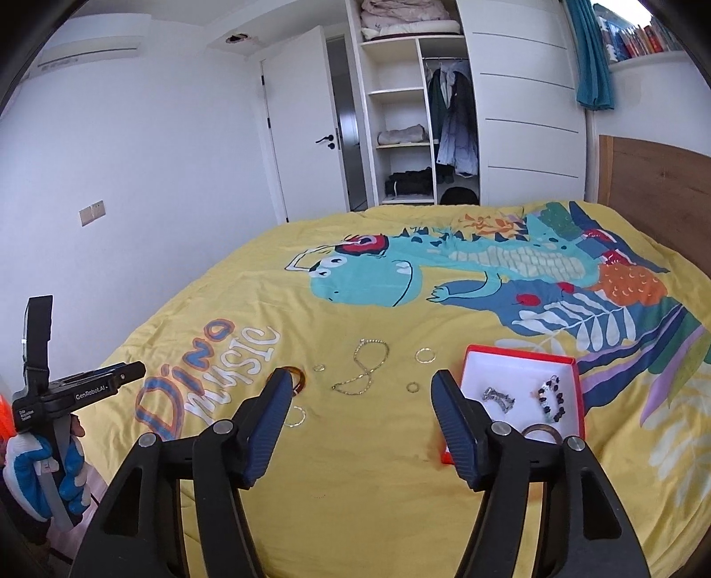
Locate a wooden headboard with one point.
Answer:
(658, 187)

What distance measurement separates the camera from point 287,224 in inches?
56.70

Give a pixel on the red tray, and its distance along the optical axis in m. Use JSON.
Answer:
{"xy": [473, 356], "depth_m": 0.443}

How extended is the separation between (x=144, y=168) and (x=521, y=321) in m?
1.99

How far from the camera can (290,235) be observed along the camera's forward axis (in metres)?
1.23

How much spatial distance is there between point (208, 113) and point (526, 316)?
2.34 metres

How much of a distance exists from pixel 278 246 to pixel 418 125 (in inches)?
51.74

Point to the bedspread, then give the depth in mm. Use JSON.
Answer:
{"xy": [378, 467], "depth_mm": 318}

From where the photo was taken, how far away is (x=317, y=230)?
1232 mm

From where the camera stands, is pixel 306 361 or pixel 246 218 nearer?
pixel 306 361

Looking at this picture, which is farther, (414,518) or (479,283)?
(479,283)

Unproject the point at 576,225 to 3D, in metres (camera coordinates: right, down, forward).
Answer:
(0.833, -0.304, 0.789)

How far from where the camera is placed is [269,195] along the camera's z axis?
2.39 meters

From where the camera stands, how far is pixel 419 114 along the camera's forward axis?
1672 millimetres

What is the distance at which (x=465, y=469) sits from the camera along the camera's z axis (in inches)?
2.76

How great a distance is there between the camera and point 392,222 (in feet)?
3.74

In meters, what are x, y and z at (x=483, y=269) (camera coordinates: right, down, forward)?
(0.339, -0.094, 0.707)

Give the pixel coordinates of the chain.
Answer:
[362,371]

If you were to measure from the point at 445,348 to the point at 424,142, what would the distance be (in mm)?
1486

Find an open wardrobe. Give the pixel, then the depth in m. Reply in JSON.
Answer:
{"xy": [418, 116], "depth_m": 1.679}

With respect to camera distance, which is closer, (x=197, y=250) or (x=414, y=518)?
(x=414, y=518)

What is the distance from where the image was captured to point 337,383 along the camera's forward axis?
0.46 m

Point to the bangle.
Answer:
[299, 378]
